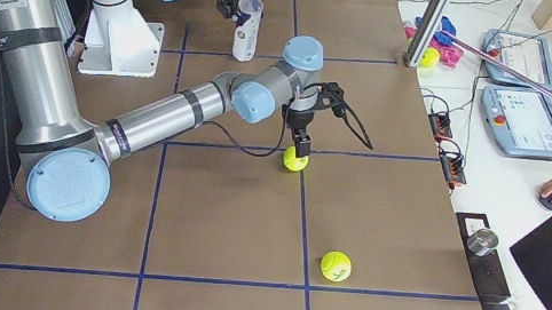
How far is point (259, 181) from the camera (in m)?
1.18
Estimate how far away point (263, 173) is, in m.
1.19
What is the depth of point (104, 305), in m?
0.98
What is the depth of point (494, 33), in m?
1.66
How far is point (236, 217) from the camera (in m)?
1.11
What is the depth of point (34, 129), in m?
0.62
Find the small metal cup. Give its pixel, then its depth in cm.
(480, 241), 107.9 cm
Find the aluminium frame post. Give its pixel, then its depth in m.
(432, 18), 1.282 m
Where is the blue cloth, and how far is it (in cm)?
(448, 28), 169.8 cm
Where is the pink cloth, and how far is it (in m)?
(451, 55), 1.602 m
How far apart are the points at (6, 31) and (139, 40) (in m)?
0.87
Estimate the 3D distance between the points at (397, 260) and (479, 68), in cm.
94.9
